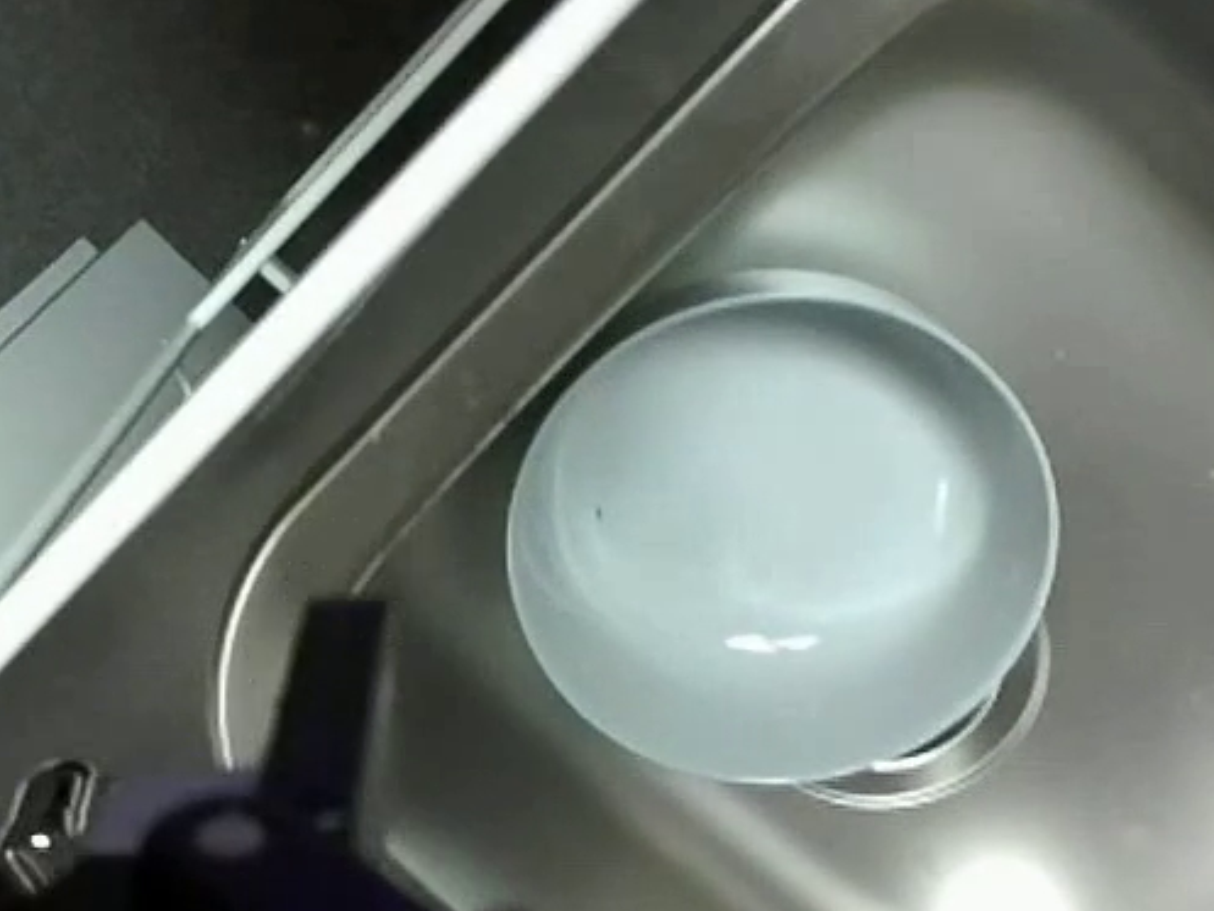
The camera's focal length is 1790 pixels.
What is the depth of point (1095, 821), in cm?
68.4
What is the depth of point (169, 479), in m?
0.432
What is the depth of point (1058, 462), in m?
0.631
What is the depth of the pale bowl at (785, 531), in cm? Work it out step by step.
Physical size ≈ 17.7 cm
Edge pixels: (638, 754), (927, 321)
Apparent size = √((927 − 638)² + (754 − 321)²) = 521 px
Distance from the camera = focal length × physical size / apparent size = 1790 × 17.7 / 521 = 60.8 cm
